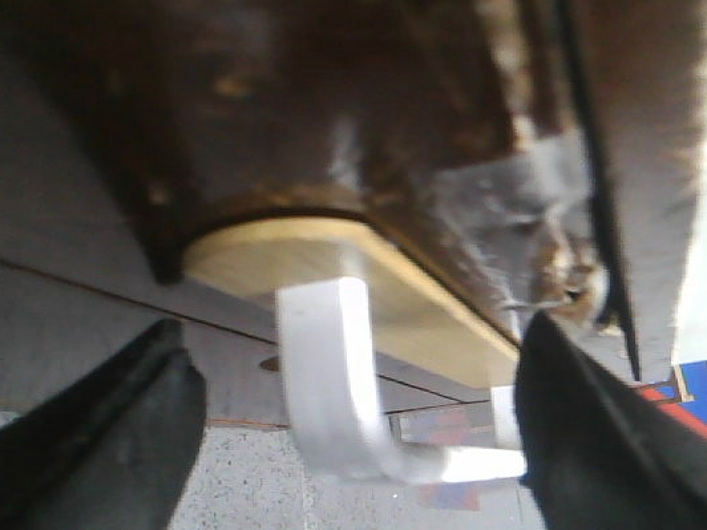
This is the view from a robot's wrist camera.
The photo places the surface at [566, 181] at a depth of 0.084 m.
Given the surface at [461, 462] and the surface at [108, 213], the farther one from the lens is the surface at [461, 462].
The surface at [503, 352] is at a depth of 0.177 m.
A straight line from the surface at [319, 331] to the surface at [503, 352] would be 0.089 m long.
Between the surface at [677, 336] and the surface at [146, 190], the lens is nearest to the surface at [146, 190].
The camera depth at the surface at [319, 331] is 0.102 m.
